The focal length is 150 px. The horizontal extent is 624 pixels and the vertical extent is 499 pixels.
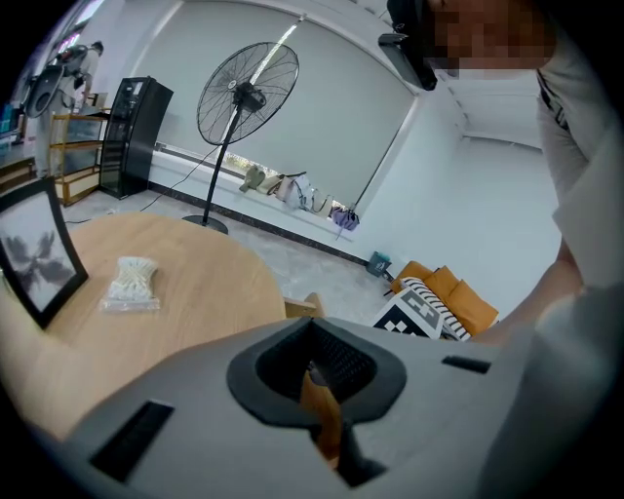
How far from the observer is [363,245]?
197.2 cm

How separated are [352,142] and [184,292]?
6.369 ft

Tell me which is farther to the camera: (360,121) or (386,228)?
(386,228)

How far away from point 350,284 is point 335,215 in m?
0.831

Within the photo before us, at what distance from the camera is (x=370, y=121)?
4.499ft

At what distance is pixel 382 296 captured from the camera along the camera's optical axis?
5.135 ft

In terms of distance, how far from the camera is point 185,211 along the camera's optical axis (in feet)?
3.784

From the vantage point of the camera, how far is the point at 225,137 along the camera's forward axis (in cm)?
79.6

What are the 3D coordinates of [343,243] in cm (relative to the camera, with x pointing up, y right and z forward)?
(1.2, 45.4, 190.2)

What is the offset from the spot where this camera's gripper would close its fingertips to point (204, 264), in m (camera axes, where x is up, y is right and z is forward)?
(0.011, -0.222, 0.150)

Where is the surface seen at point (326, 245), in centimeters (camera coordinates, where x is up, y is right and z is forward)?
(-1.3, 21.6, 186.6)

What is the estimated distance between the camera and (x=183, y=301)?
176 millimetres

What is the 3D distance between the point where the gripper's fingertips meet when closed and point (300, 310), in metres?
0.302

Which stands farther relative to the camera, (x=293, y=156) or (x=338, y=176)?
(x=338, y=176)

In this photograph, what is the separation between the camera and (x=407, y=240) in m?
2.061

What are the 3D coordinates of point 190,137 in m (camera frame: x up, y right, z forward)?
(1.175, -1.310, 1.131)

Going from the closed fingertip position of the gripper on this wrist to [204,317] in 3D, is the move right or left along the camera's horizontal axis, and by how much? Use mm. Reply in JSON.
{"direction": "left", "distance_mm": 164}

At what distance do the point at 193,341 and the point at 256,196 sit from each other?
1.463 m

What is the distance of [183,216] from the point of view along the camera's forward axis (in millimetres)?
1078

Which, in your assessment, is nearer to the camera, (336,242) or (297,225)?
(297,225)

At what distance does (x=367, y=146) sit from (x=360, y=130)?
21.5 centimetres

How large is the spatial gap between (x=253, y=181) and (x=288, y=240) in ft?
2.442

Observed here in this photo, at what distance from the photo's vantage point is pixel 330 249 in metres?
1.903

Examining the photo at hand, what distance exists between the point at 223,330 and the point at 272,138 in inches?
67.39

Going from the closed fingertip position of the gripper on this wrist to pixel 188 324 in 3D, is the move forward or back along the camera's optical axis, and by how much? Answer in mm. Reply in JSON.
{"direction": "forward", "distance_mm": 45}
